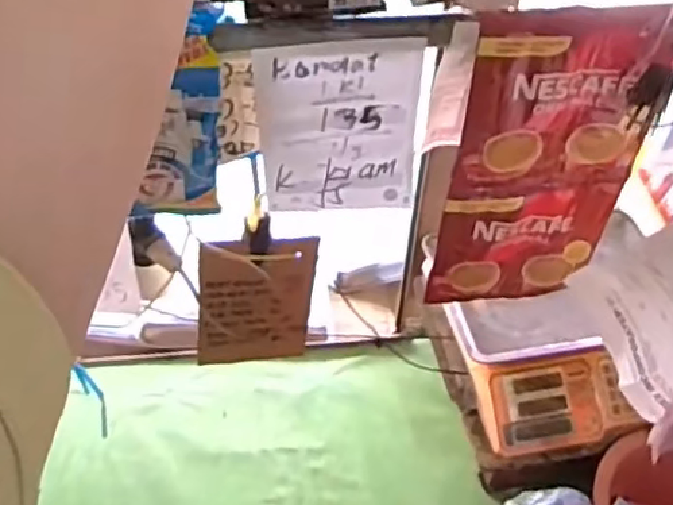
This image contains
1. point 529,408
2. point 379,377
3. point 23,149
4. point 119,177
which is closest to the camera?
point 23,149

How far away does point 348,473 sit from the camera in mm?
1239

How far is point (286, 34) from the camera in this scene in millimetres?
469

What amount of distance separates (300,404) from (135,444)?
286 millimetres

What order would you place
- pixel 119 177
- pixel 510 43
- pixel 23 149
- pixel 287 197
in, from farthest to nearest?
pixel 287 197 → pixel 510 43 → pixel 119 177 → pixel 23 149

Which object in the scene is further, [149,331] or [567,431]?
[149,331]

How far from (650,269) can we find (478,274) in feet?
0.605

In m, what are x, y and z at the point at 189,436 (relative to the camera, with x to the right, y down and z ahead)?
(-0.249, 0.311, 1.290)

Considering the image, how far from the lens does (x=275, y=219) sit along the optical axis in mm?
1567

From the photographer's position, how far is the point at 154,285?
91.0cm

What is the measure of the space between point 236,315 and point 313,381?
454mm

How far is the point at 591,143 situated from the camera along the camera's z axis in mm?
551

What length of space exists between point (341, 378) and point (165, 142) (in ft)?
3.119

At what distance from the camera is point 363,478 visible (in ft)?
4.035

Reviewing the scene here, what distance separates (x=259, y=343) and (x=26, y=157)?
855 mm

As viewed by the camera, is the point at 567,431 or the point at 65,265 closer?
the point at 65,265

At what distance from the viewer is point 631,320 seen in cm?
48.8

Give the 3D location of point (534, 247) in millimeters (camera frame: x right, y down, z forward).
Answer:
(160, -4, 627)

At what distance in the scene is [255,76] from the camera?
0.479m

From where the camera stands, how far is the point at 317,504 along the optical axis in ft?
3.967

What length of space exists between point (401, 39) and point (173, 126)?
0.150 m

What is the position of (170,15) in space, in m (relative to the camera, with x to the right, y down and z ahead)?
(-0.037, -0.052, 0.168)

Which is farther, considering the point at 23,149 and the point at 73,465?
the point at 73,465
